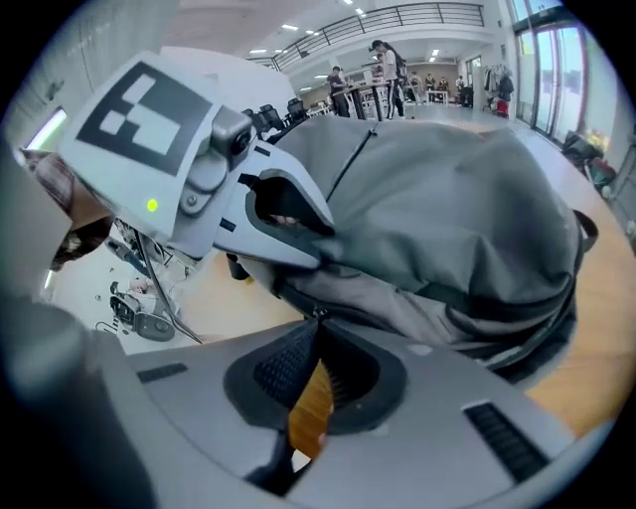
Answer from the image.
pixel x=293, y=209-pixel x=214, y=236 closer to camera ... pixel x=214, y=236
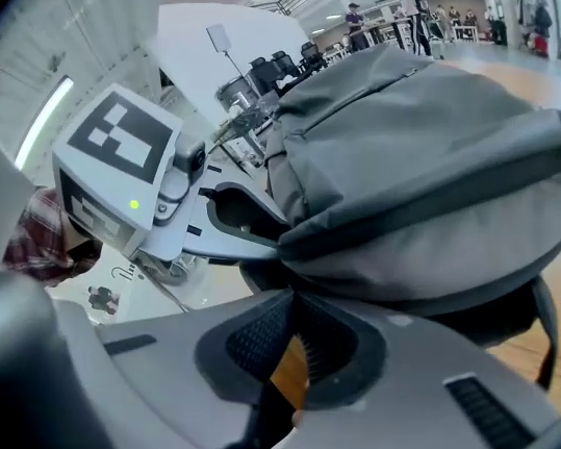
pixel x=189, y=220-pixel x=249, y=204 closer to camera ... pixel x=189, y=220
